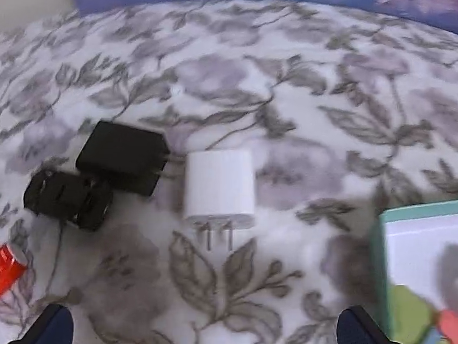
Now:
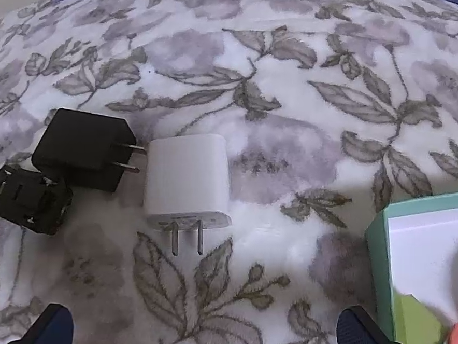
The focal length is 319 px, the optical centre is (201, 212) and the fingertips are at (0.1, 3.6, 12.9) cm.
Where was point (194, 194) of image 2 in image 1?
[226, 199]
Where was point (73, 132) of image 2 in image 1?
[115, 141]
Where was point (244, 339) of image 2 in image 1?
[266, 322]
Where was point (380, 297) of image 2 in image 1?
[379, 290]
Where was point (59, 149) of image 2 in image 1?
[102, 155]
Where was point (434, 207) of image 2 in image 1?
[426, 214]
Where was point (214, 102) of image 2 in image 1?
[239, 122]
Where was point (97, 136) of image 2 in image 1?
[138, 146]
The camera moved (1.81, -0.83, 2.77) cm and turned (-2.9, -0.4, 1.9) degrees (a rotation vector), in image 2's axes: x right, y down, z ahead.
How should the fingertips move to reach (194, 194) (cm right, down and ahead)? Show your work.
In image 1: (226, 199)
Lens distortion: small
With the camera's turn undone = (226, 199) rotated by (2.9, 0.4, -1.9) degrees = (228, 182)
Shift in x = 228 - 194 = 34 px
Pixels from centre = 228 - 201 = 27 px
Depth = (focal length * move right - pixels from centre * move ahead) / shift = (319 * 1.81 - 27 * 2.77) / 34 = (577.39 - 74.79) / 34 = 502.6 / 34 = 14.8 cm
Right of the camera = (x - centre x) * depth / focal length = (194 - 201) * 14.8 / 319 = -0.3 cm
Down from the camera = (y - centre y) * depth / focal length = (194 - 212) * 14.8 / 319 = -0.8 cm
Offset = (right, down, depth) - fingertips = (-0.3, -0.8, 14.8) - (0.1, 3.6, 12.9) = (-0.4, -4.4, 1.9) cm
Between the fingers? no
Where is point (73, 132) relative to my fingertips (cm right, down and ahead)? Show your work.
In image 1: (115, 141)
Lens distortion: too large to triangulate
Estimated depth ~ 17.2 cm
Right of the camera ~ -7.5 cm
Down from the camera ~ -4.7 cm
Offset = (right, down, depth) - fingertips = (-7.5, -4.7, 17.2) - (0.1, 3.6, 12.9) = (-7.6, -8.3, 4.3) cm
Between the fingers? no
